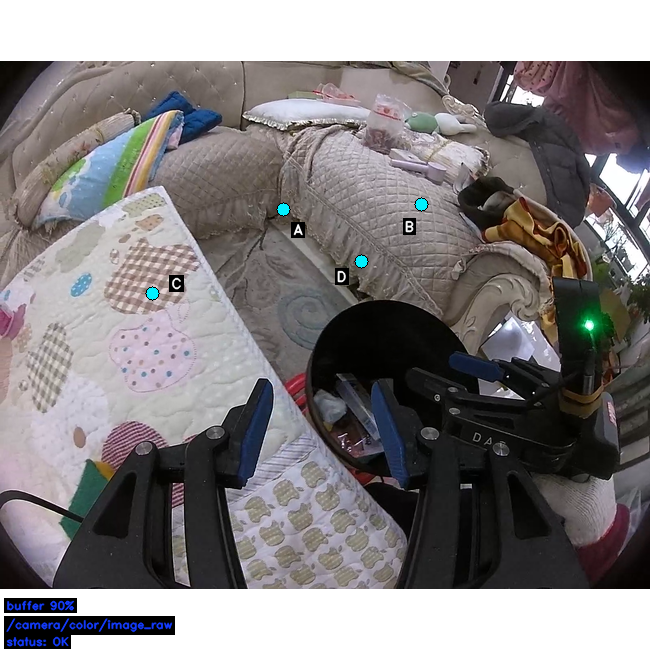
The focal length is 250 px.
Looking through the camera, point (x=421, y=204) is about 61.1 centimeters away.
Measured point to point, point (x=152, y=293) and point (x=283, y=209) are 98.2 centimeters apart.
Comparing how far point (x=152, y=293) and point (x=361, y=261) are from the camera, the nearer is point (x=152, y=293).
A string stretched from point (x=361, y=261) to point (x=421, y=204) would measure 27.5 centimeters.
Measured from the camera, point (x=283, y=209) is 106.9 centimeters away.
